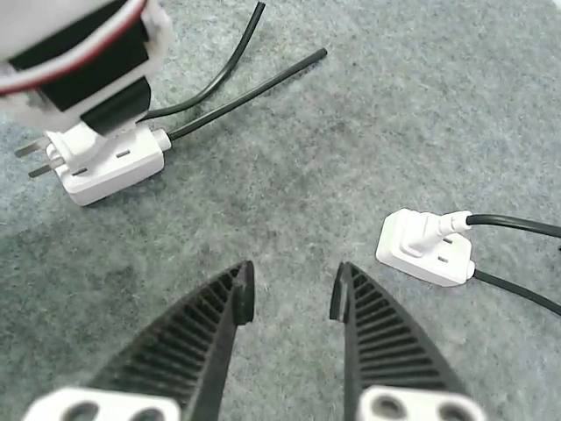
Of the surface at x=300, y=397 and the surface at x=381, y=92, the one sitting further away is the surface at x=381, y=92.
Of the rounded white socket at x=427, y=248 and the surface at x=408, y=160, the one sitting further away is the surface at x=408, y=160.
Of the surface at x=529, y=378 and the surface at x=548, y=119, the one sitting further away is the surface at x=548, y=119.
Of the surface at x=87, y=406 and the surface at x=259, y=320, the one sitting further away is the surface at x=259, y=320.
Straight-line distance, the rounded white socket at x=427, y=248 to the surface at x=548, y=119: 0.184 m.
